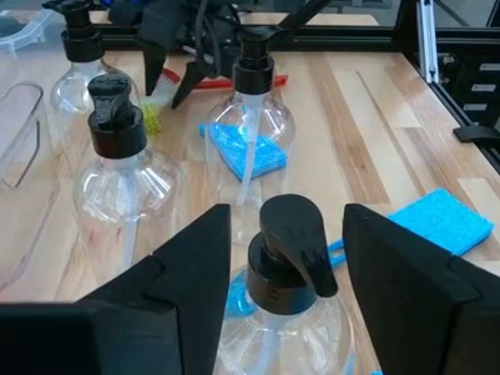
Where does the bright-blue sponge seen at <438, 217> sit, left or right, with respect to the gripper?
Answer: right
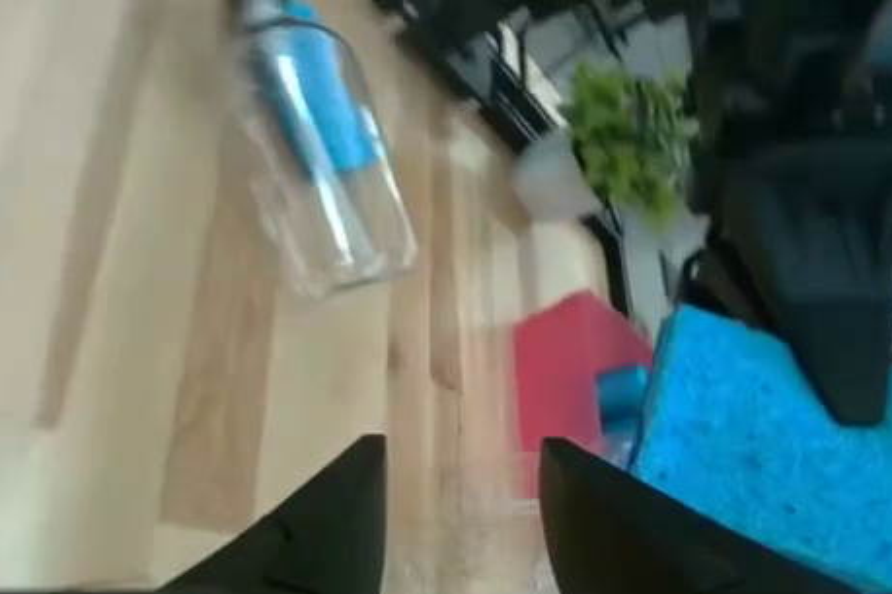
Where does the bright-blue sponge seen at <891, 499> sit, left or right, with respect to the gripper?
Answer: right
